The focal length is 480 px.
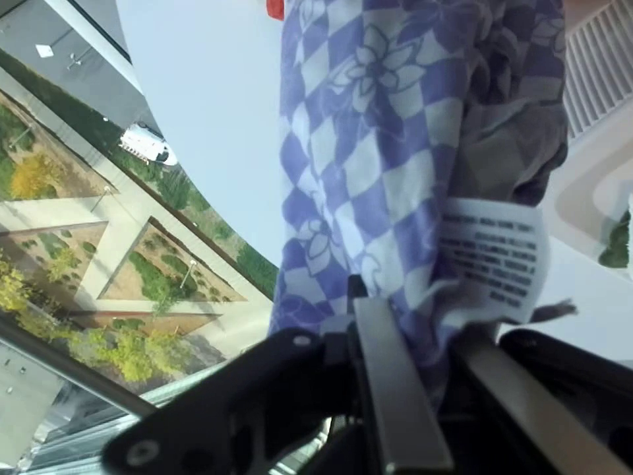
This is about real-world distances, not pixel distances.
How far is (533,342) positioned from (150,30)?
20.99 inches

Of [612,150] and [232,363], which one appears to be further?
[612,150]

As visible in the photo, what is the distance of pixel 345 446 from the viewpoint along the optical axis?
0.286 ft

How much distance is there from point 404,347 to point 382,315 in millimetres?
14

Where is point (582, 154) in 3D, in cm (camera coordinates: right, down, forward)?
(19.7, -6.2, 37.1)

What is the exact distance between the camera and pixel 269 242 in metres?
0.775

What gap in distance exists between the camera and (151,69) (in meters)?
0.567

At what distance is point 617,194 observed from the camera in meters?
0.396

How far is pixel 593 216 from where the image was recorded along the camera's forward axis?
1.359 ft

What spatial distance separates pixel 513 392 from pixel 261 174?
1.928ft

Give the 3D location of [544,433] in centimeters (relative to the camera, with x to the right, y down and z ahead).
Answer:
(3.8, 3.3, 8.3)

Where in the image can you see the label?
(492, 258)

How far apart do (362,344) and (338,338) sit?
21 mm

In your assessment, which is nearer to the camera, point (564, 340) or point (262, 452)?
point (262, 452)

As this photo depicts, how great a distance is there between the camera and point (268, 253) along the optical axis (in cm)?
79.6

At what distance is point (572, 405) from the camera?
0.112 metres

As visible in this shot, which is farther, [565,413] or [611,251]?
[611,251]

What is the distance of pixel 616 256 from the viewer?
427 millimetres
